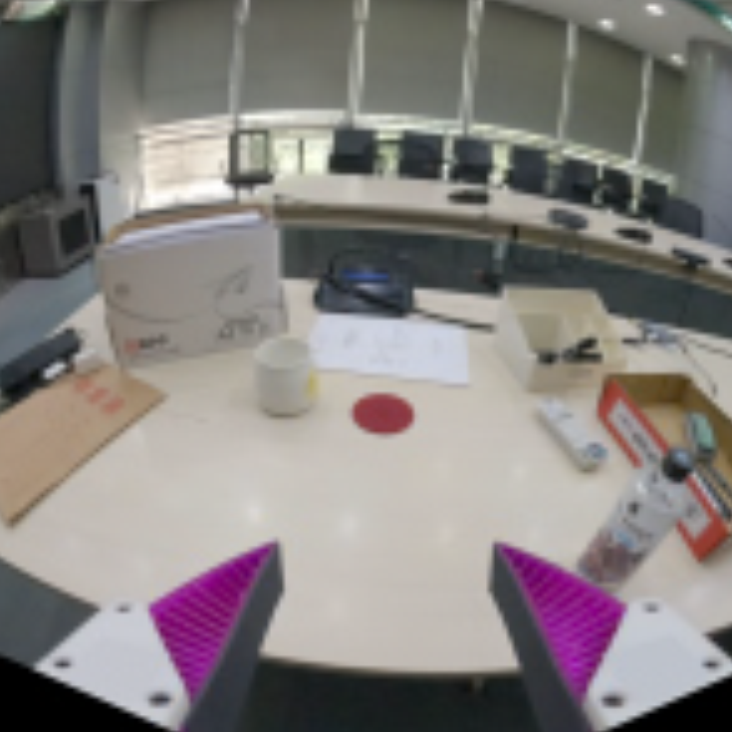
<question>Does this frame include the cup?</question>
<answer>Yes</answer>
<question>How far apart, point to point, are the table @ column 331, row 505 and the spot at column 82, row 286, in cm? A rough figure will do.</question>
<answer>369 cm</answer>
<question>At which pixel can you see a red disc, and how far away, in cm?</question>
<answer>column 380, row 415, 63 cm</answer>
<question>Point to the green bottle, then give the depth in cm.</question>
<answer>No green bottle in this image</answer>
